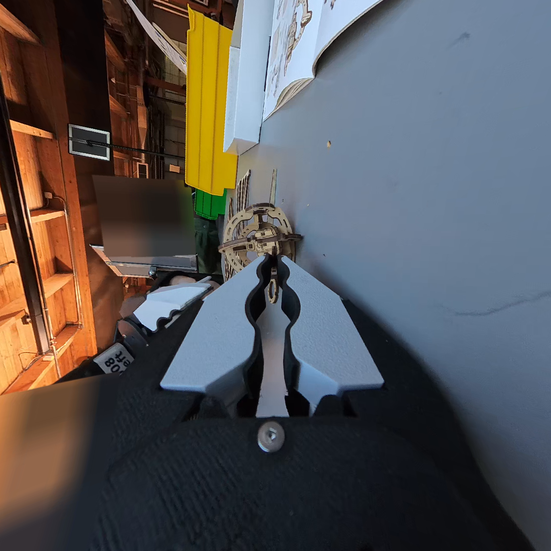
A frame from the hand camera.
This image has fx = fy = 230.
Q: Ranking the spot at pixel [3, 303] and the spot at pixel [477, 232] by distance from the camera, which comes out farther?
A: The spot at pixel [3, 303].
Q: Tell me which of the spot at pixel [447, 242] and the spot at pixel [339, 56] is more distant from the lens.
A: The spot at pixel [339, 56].
Q: Need to know how much deeper the spot at pixel [304, 2] is than the spot at pixel [481, 337].
A: 3.6 inches.
Q: Tell me how far it is between the spot at pixel [447, 242] and the spot at pixel [481, 337].
A: 1.1 inches.
Q: How far away from the viewer does the spot at pixel [52, 203] sit?
A: 162.3 inches.
